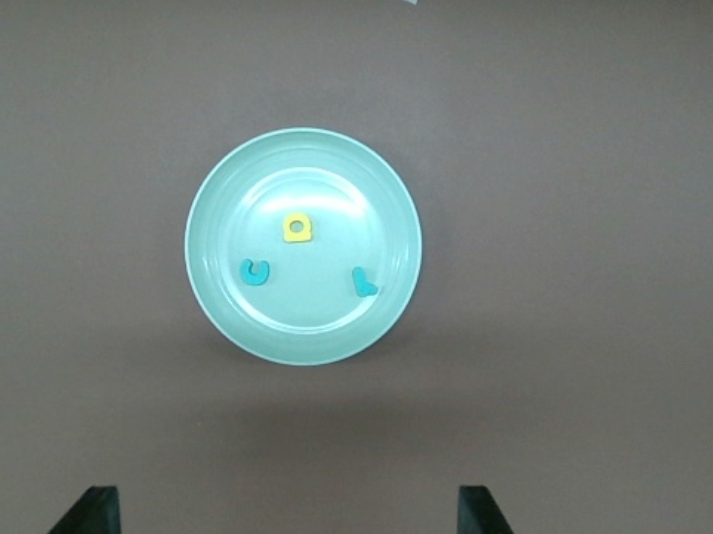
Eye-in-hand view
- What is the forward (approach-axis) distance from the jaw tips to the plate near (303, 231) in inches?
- 13.2 inches
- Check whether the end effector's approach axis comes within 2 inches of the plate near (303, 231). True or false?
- False
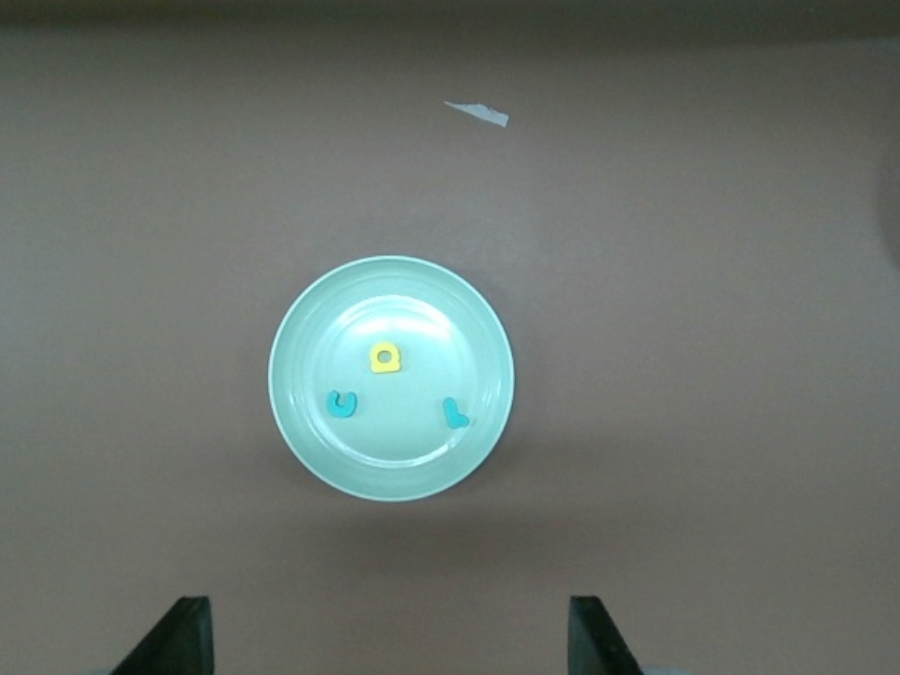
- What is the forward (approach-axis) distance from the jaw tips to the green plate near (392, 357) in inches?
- 13.6 inches
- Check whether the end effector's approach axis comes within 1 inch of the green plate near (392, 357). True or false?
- False
